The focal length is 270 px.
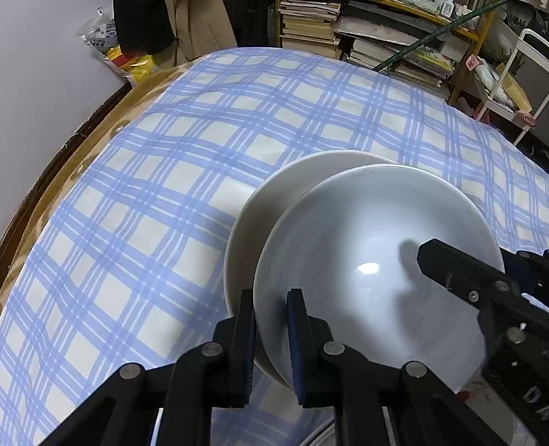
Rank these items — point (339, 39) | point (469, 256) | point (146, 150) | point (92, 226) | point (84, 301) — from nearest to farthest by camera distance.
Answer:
1. point (469, 256)
2. point (84, 301)
3. point (92, 226)
4. point (146, 150)
5. point (339, 39)

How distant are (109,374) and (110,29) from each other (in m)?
0.956

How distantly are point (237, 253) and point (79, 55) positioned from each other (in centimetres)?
102.0

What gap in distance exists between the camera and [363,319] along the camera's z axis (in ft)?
0.439

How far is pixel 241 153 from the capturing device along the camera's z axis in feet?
0.746

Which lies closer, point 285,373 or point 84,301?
point 285,373

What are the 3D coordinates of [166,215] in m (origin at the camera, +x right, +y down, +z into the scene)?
(-0.087, -0.006, 0.204)

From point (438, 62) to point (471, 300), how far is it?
0.949 metres

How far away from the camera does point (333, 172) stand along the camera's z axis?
140mm

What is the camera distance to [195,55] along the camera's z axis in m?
0.814

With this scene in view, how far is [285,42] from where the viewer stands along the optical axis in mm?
792

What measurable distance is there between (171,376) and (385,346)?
0.115 metres

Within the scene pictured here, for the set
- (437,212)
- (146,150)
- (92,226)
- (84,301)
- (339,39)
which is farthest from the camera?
(339,39)

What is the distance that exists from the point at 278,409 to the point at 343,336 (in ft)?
0.228

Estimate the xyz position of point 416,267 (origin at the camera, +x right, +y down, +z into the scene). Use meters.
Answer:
(0.078, 0.024, 0.132)

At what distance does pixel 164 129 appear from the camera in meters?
0.257

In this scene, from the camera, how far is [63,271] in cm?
18.9

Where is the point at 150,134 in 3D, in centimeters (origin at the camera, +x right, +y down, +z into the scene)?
(-13.5, -9.8, 25.8)

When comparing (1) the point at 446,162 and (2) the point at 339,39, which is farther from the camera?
(2) the point at 339,39

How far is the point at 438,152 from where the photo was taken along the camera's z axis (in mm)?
237

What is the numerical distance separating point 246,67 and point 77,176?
0.255m

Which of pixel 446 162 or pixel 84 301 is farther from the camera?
pixel 446 162

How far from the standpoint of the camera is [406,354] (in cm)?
12.0
